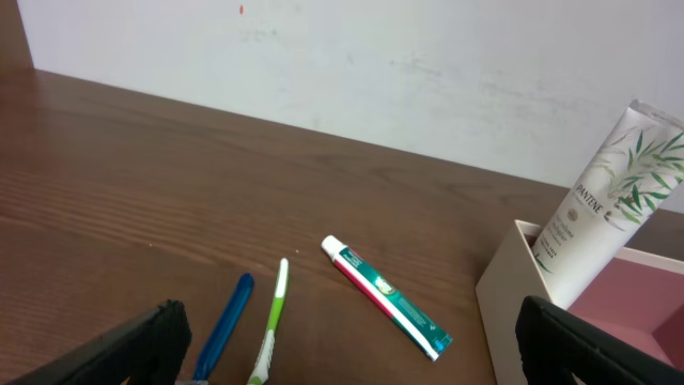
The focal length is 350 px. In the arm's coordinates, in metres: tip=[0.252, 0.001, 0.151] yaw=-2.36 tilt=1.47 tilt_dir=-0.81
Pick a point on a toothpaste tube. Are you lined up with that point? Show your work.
Toothpaste tube: pixel (425, 333)
Spot straight below the gripper: below the picture
Gap right in the picture ≈ 0.104 m
Gap up in the picture ≈ 0.119 m
Picture right, in the arm's axes = (cos(yaw), sin(yaw)) = (cos(-2.36), sin(-2.36)) = (-0.710, -0.704)
Picture up, in the arm's axes = (-sin(yaw), cos(yaw)) = (0.704, -0.710)
Move = gap right × picture right + gap up × picture up = 0.104 × (-0.710, -0.704) + 0.119 × (0.704, -0.710) = (0.010, -0.158) m
New position = tip + move = (0.252, 0.001) + (0.010, -0.158) = (0.262, -0.157) m
Length of the move = √(0.010² + (-0.158)²) = 0.158 m
Lined up (within 0.02 m)? 0.158 ≥ 0.02, so no
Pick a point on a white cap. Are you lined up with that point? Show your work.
White cap: pixel (333, 246)
Spot straight below the gripper: below the picture
Gap right in the picture ≈ 0.022 m
Gap up in the picture ≈ 0.198 m
Picture right, in the arm's axes = (cos(yaw), sin(yaw)) = (cos(-2.36), sin(-2.36)) = (-0.710, -0.704)
Picture up, in the arm's axes = (-sin(yaw), cos(yaw)) = (0.704, -0.710)
Move = gap right × picture right + gap up × picture up = 0.022 × (-0.710, -0.704) + 0.198 × (0.704, -0.710) = (0.124, -0.156) m
New position = tip + move = (0.252, 0.001) + (0.124, -0.156) = (0.376, -0.155) m
Length of the move = √(0.124² + (-0.156)²) = 0.199 m
Lined up (within 0.02 m)? 0.199 ≥ 0.02, so no
